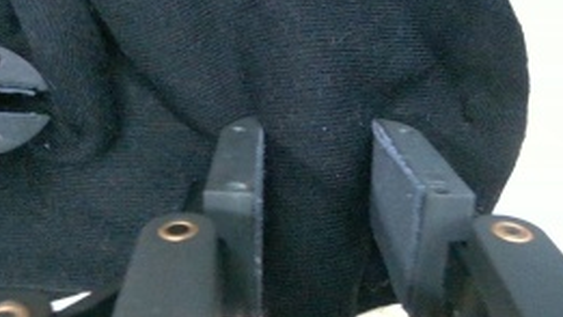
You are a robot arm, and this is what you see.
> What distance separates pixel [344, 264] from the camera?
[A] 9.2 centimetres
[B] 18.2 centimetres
A
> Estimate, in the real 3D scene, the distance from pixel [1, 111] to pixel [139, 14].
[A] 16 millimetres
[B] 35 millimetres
B
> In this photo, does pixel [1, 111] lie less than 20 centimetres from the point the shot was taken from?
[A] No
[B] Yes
B
